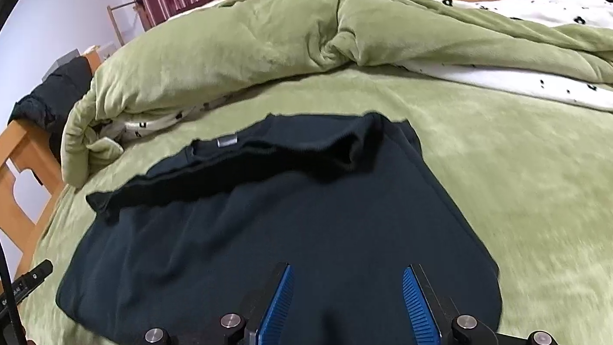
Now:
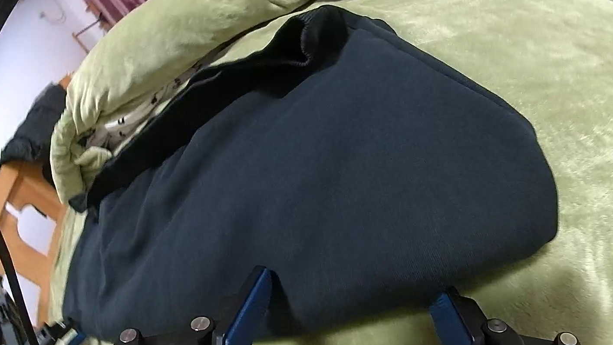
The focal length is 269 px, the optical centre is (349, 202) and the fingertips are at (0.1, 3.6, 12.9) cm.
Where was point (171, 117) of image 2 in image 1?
[218, 170]
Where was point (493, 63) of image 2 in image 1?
[490, 189]
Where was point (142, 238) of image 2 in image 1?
[177, 270]
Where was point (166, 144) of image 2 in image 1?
[209, 187]
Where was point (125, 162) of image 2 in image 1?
[159, 188]
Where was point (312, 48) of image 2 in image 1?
[357, 157]
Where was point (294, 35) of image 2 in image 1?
[346, 144]
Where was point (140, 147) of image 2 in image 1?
[178, 181]
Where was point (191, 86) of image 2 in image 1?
[244, 149]
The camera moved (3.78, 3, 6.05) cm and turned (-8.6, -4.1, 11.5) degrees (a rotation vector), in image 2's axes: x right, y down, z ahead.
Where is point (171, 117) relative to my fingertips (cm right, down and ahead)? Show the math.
Same point in image 1: (218, 170)
Lens distortion: too large to triangulate
Depth by eye ≈ 19.2 cm
Right of the camera ≈ -15.8 cm
Down from the camera ≈ -7.5 cm
Offset = (right, down, depth) - fingertips = (-15.8, -7.5, 19.2) - (0.1, 3.6, 12.9) = (-15.9, -11.1, 6.3) cm
Between the fingers? no
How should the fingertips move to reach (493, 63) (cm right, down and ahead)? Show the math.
Same point in image 1: (490, 189)
Lens distortion: too large to triangulate
Depth by eye ≈ 16.7 cm
Right of the camera ≈ 11.3 cm
Down from the camera ≈ -10.9 cm
Offset = (right, down, depth) - fingertips = (11.3, -10.9, 16.7) - (0.1, 3.6, 12.9) = (11.2, -14.5, 3.8) cm
Between the fingers? no
